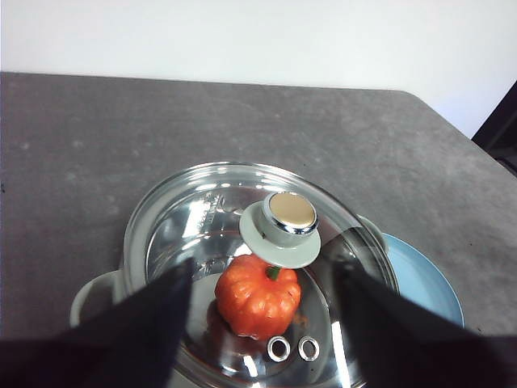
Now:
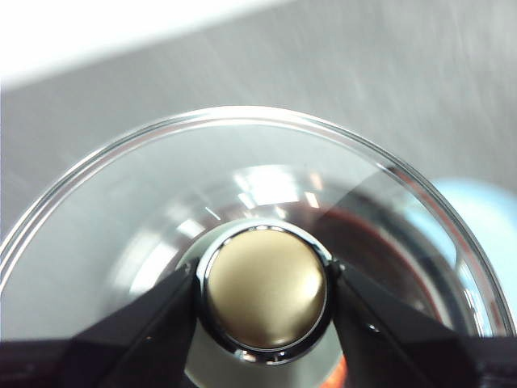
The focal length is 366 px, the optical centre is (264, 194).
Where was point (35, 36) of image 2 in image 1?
[65, 35]
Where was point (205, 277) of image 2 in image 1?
moved
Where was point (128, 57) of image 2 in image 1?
[135, 78]
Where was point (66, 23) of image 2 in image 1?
[95, 34]
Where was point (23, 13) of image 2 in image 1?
[64, 13]
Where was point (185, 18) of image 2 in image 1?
[190, 64]
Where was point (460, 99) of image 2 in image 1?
[387, 178]
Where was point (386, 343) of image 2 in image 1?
on the gripper
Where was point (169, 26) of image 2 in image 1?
[176, 65]
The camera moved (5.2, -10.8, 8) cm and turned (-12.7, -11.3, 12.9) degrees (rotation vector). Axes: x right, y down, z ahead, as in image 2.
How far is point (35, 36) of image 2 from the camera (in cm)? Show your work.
Same point in image 1: (65, 35)
Lens distortion: small
Corrected for the turn = (65, 35) rotated by (12.7, 11.3, -12.9) degrees = (95, -7)
Parallax in x = 95 - 35 = 60 px
Pixels from centre = 95 - 264 = -169 px
Depth = (focal length · move right - pixels from centre · move ahead) / parallax = (366 · 5.2 - (-169) · 8) / 60 = (1903.2 - (-1352)) / 60 = 3255.2 / 60 = 54.3 cm
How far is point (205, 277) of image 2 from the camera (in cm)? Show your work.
Same point in image 1: it moved, so can't triangulate
Estimated depth ≈ 11.2 cm
